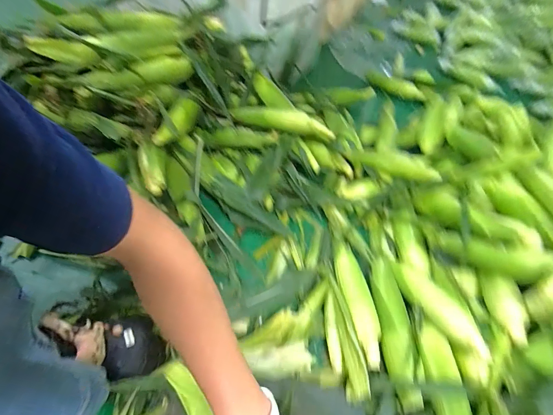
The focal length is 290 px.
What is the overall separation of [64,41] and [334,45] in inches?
30.86

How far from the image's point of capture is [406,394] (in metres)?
0.440

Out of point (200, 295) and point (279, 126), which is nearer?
point (200, 295)

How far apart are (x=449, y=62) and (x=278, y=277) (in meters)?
1.369

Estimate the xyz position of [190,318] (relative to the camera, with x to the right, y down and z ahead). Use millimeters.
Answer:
(-84, 107, 281)

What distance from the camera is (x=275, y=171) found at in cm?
69.5

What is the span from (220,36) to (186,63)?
147 millimetres

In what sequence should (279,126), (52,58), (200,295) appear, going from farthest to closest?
(279,126), (52,58), (200,295)

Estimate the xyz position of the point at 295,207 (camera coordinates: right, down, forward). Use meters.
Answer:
(0.044, 0.000, 0.667)

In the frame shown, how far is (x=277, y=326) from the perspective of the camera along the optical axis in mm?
479

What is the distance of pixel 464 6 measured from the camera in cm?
128.8

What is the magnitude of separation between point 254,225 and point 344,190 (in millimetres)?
227

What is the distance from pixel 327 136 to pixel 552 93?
92.1 centimetres

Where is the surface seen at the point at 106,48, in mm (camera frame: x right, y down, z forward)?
(-341, -320, 583)

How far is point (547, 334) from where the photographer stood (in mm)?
451

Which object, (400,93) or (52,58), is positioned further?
(400,93)

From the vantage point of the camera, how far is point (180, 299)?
281 millimetres

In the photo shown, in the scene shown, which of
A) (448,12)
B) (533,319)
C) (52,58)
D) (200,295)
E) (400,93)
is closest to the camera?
(200,295)

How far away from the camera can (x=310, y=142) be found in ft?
2.429

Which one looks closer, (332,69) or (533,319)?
(533,319)

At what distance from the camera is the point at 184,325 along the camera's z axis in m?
0.282

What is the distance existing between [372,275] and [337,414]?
9.46 inches

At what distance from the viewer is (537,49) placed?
125.7 centimetres
